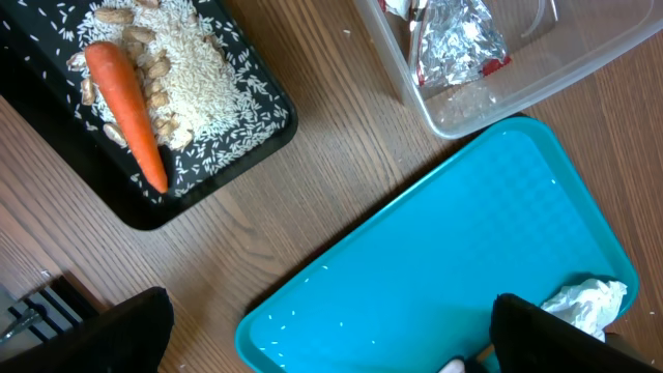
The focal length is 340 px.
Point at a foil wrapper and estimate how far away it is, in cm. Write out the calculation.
Pixel: (457, 46)
Endpoints: (411, 43), (505, 43)
Apparent size = 505 - 411 = 94 px
Real size: about 8.3 cm
Depth = focal length * real size / apparent size = 340 * 8.3 / 94 = 30.0 cm
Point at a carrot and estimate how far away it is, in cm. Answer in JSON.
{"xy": [111, 70], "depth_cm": 26.1}
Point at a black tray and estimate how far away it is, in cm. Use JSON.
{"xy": [105, 165], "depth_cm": 31.1}
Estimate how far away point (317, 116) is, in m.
0.324
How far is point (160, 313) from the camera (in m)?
0.090
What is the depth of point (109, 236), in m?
0.346
